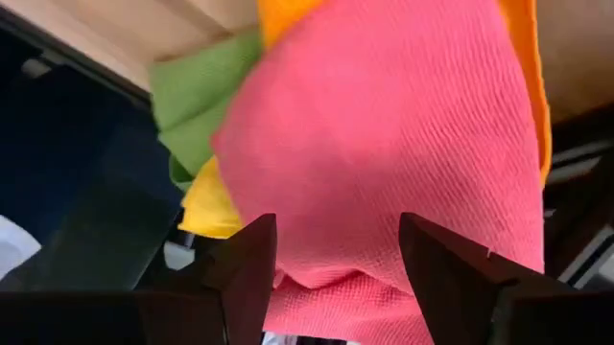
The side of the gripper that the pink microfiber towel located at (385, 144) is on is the right.
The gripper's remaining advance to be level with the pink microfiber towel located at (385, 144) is 2.7 centimeters.
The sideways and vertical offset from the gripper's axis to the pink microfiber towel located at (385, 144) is 1.9 centimeters right and 2.3 centimeters up.
